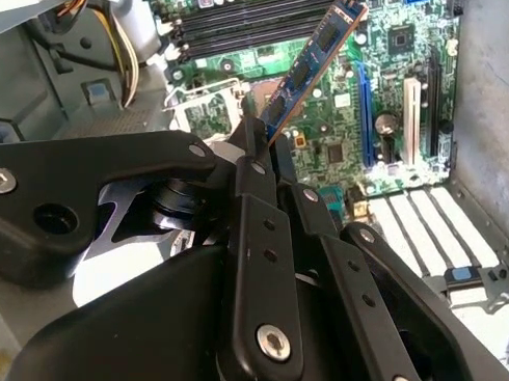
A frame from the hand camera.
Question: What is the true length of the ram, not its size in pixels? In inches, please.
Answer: 2.1 in

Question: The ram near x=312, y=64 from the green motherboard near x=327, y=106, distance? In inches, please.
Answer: 9.0 in

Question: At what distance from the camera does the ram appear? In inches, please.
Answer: 5.8 in

